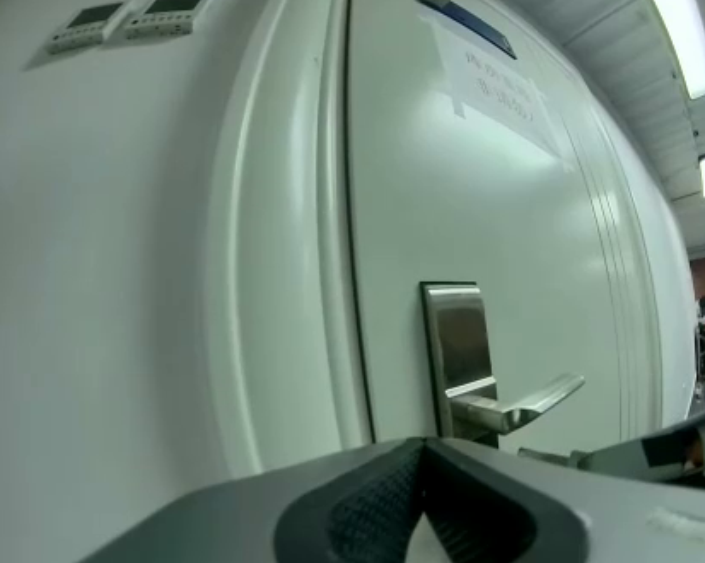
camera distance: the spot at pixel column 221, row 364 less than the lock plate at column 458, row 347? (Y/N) Y
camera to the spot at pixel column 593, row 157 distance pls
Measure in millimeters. 483 millimeters
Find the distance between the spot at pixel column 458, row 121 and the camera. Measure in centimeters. 29.6 centimeters
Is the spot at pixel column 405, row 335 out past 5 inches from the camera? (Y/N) Y
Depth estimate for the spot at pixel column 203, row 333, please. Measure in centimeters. 15.1 centimeters
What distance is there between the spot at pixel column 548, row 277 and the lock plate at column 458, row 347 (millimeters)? 208 millimeters
